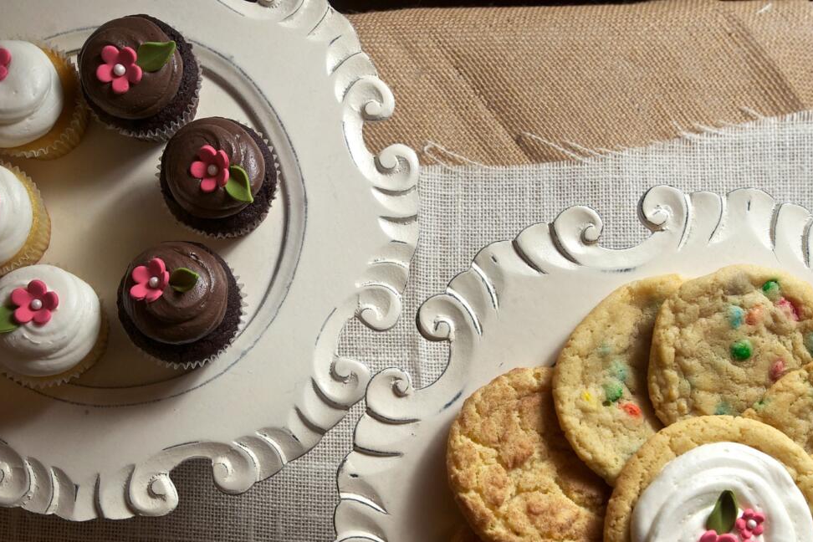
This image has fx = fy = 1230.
the chocolate cupcake seen at (180, 304) breadth (cm) ... 5.5
the white frosting swirl seen at (686, 525) distance from viewpoint (cm) ... 46.1
